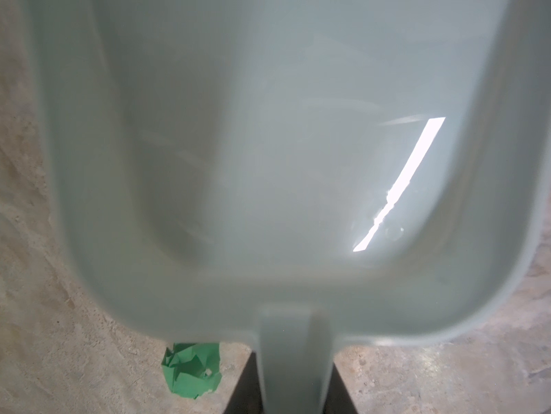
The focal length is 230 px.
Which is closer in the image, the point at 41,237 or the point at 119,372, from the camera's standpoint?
the point at 41,237

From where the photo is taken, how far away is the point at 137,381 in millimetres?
189

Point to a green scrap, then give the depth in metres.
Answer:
(191, 368), 0.148 metres

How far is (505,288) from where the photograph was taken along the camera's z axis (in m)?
0.104

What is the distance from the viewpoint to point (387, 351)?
0.449 ft

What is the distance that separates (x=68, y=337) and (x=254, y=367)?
18.7 cm

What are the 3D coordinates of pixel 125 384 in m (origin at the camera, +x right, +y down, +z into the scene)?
(-0.125, 0.140, 0.193)

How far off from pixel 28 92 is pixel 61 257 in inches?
3.52

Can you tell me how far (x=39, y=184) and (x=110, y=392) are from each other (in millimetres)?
177

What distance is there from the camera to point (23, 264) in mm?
160

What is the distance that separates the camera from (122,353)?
179 millimetres

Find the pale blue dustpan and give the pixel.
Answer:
(288, 160)

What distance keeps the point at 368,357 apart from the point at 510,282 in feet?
0.284

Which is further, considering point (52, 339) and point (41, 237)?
point (52, 339)

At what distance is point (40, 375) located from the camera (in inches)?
8.24

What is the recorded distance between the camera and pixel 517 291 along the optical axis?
110mm

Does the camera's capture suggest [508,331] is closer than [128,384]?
Yes

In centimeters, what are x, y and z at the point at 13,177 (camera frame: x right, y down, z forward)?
(-14.5, -1.5, 13.7)

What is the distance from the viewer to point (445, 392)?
0.141m
